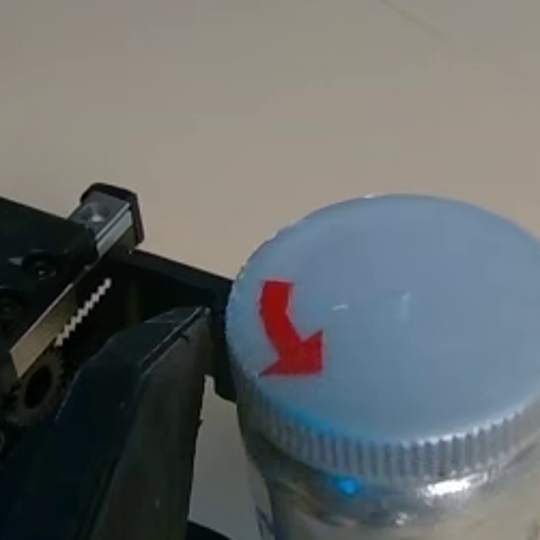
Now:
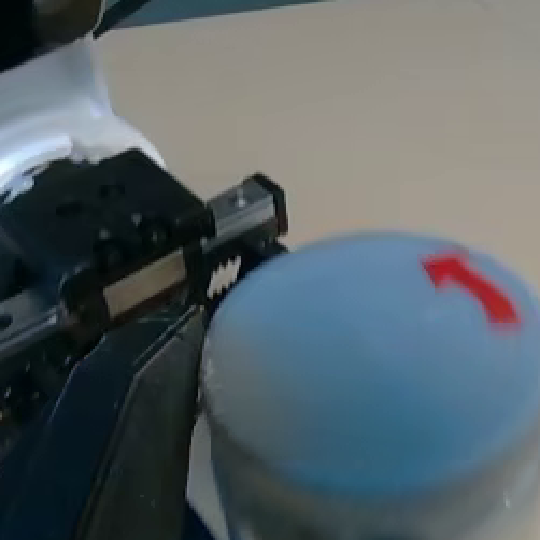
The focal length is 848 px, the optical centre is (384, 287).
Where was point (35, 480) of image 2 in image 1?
on the gripper
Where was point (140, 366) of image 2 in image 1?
on the gripper
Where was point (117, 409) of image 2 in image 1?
on the gripper
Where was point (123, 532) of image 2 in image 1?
on the gripper
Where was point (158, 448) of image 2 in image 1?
on the gripper
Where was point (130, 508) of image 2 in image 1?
on the gripper
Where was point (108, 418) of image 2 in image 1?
on the gripper
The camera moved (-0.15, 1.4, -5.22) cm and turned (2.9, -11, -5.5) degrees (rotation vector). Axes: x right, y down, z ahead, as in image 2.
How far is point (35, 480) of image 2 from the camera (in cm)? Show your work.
Same point in image 1: it moves with the camera, so can't triangulate
Depth: about 7.9 cm
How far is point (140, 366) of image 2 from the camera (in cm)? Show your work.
Same point in image 1: it moves with the camera, so can't triangulate
Depth: about 9.8 cm
